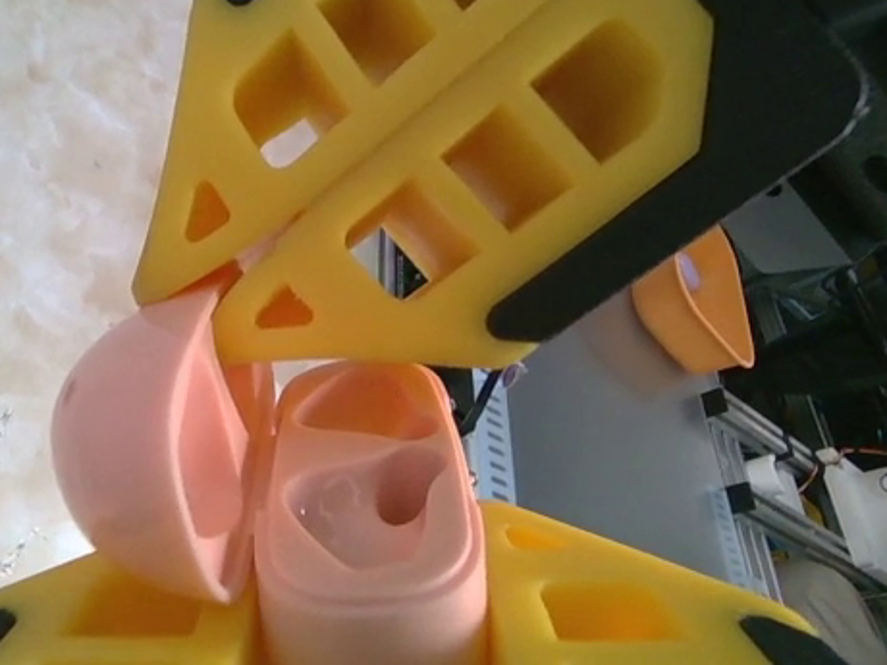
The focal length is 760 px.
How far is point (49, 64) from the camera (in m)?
0.409
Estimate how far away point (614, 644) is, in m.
0.060
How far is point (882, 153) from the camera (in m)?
0.096
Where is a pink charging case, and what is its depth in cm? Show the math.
Position in the image: (365, 542)
Edges: (255, 538), (484, 538)
Span in pixels = 484 - 255 = 229 px
True span ≈ 2.0 cm
Distance from the camera = focal length × true span / span in pixels = 760 × 2.0 / 229 = 6.6 cm
